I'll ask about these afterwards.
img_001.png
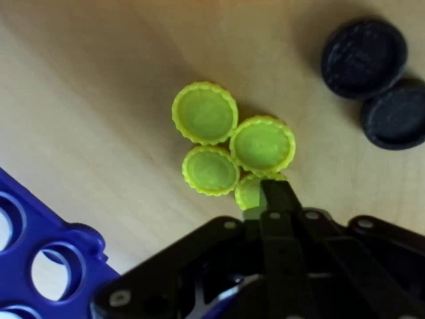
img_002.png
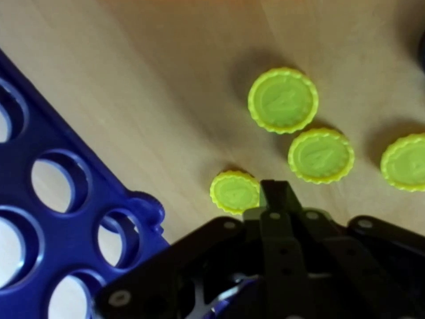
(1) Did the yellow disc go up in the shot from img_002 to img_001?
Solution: no
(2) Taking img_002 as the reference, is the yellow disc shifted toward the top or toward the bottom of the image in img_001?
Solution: toward the bottom
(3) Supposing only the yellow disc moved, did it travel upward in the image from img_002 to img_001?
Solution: no
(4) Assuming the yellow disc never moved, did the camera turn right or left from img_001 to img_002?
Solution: left
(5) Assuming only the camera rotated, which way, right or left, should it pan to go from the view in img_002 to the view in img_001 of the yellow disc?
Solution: right
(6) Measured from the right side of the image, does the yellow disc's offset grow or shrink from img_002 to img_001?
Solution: grow
